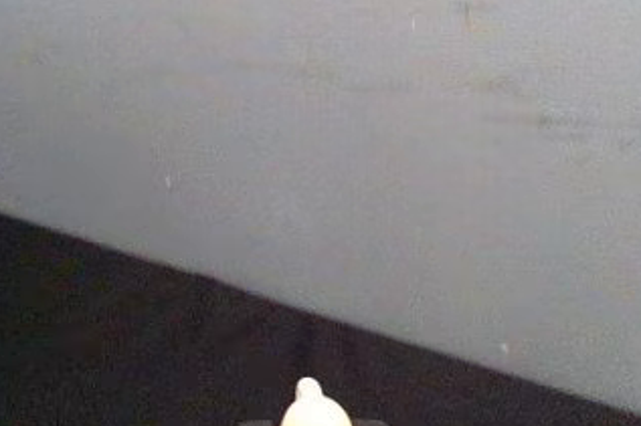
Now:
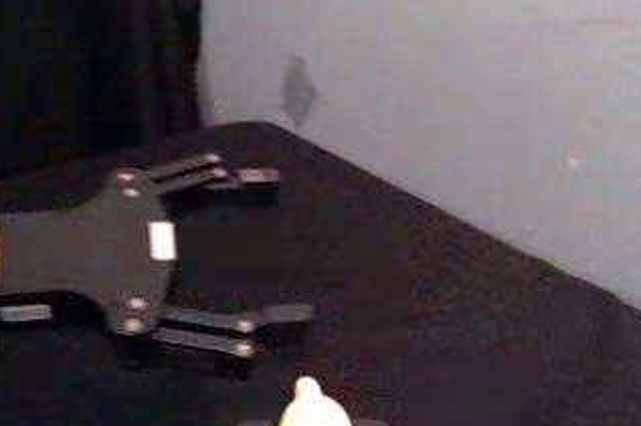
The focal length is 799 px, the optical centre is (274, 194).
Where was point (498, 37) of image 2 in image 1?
[97, 92]
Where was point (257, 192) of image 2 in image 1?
out of view
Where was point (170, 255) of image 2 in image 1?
out of view
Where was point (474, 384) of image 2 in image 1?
[98, 365]
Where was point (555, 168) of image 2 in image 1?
[157, 189]
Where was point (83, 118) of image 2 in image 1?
out of view
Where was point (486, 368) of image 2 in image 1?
[109, 352]
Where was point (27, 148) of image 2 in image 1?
out of view
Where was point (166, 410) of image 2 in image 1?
out of view
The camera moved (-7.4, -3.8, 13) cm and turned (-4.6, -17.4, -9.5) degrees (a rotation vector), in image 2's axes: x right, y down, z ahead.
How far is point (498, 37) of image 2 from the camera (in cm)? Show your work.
Match in image 1: (97, 92)
Lens distortion: small
Without the rotation = (97, 92) rotated by (4.6, 17.4, 9.5) degrees = (365, 20)
Parallax in x = 365 − 498 = -133 px
Pixels from centre = 365 − 274 = 91 px
Depth = (focal length × move right − pixels from centre × move ahead) / parallax = (799 × (-7.4) − 91 × 13) / (-133) = (-5912.6 − 1183) / (-133) = -7095.6 / (-133) = 53.4 cm
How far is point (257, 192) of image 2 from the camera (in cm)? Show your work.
Match in image 1: out of view, so can't triangulate
Depth by eye ≈ 35.9 cm
